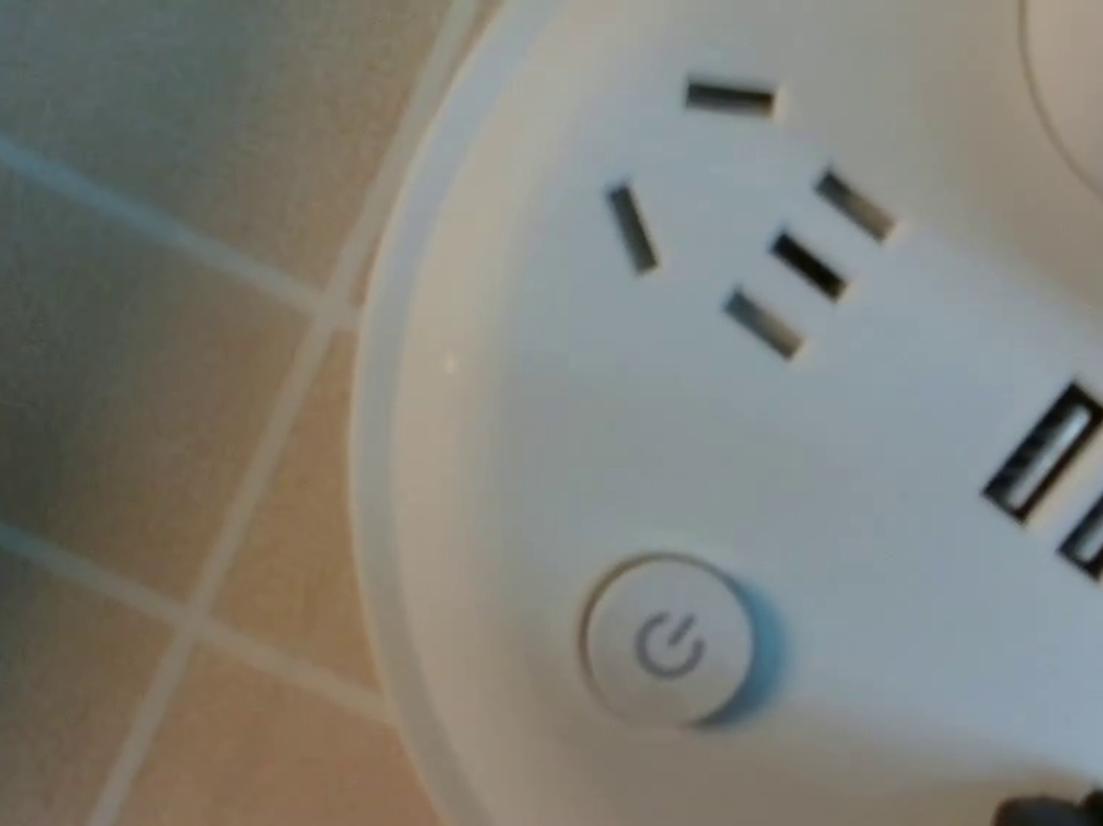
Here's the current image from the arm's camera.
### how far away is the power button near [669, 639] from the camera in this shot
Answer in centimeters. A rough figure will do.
~12 centimeters

